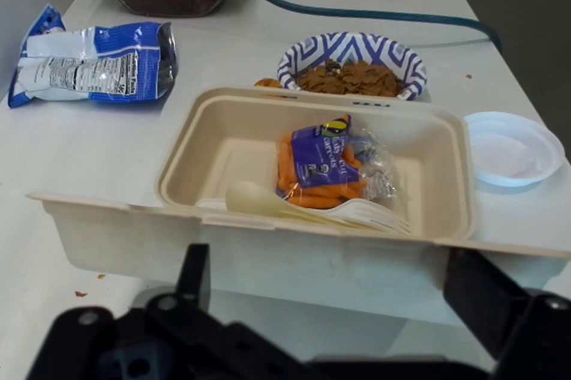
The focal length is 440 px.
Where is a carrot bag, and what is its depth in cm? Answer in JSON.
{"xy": [334, 160], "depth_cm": 32.4}
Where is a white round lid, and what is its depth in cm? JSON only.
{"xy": [518, 153], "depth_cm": 40.9}
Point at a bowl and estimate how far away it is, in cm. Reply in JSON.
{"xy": [345, 45], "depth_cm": 50.2}
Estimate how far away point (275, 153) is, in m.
0.368
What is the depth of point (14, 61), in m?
0.529
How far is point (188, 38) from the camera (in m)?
0.592
